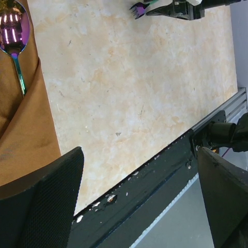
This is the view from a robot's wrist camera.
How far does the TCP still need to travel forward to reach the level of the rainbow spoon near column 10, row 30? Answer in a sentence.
Ignoring sideways offset, the rainbow spoon near column 10, row 30 is ahead of the fingertips along the gripper's axis by 14 centimeters.
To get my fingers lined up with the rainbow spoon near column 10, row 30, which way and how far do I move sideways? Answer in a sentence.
The lateral offset of the rainbow spoon near column 10, row 30 from the gripper fingertips is 13 centimeters left.
